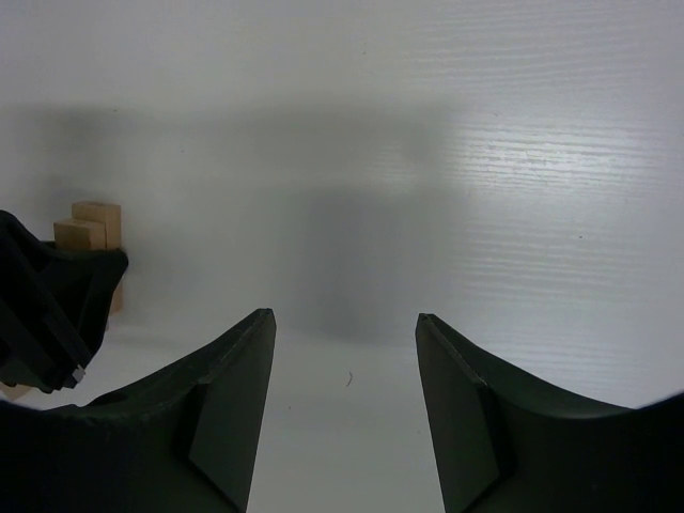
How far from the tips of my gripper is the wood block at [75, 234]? It's 20.3 centimeters.
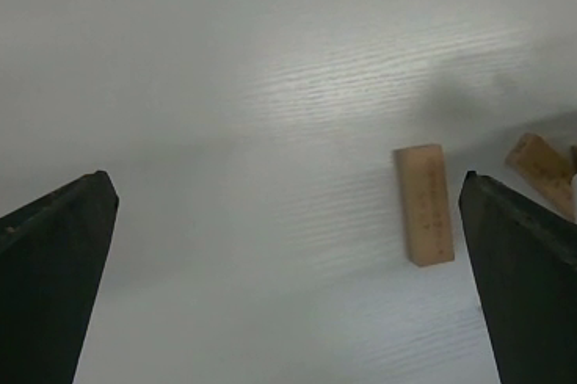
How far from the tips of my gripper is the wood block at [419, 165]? It's 24.5 centimeters.
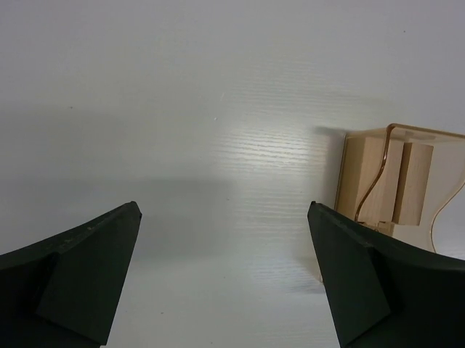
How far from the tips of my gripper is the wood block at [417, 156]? It's 19.8 centimeters.
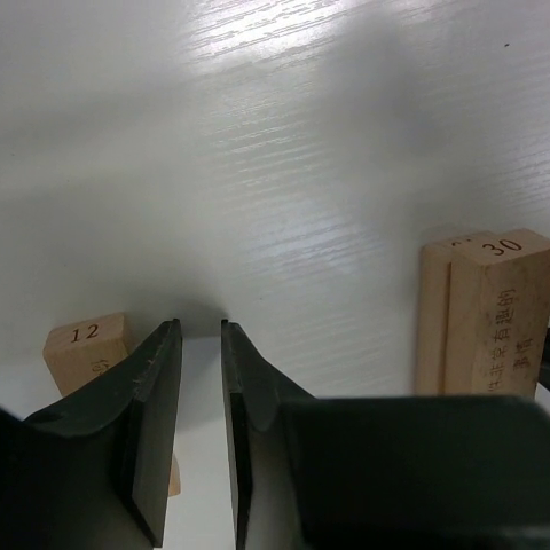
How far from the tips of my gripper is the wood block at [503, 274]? It's 9.3 centimeters.
